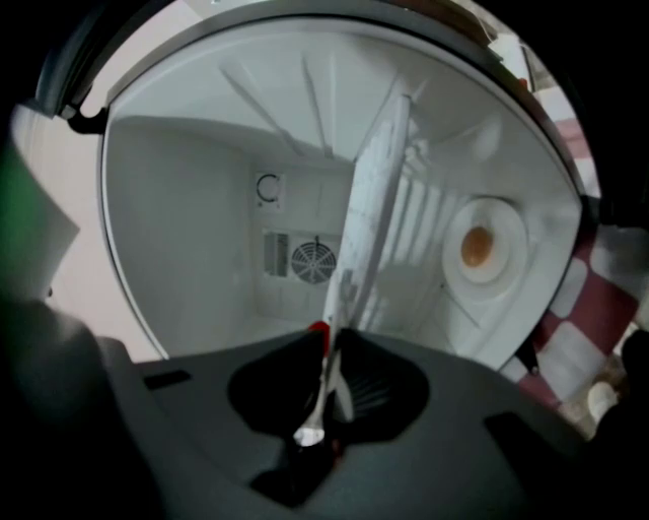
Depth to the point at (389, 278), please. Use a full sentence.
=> The range from the camera to the point at (389, 278) is 11.1 inches.
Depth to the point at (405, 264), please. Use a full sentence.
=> The range from the camera to the point at (405, 264) is 10.6 inches.
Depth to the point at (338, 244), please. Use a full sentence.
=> The range from the camera to the point at (338, 244) is 10.0 inches.
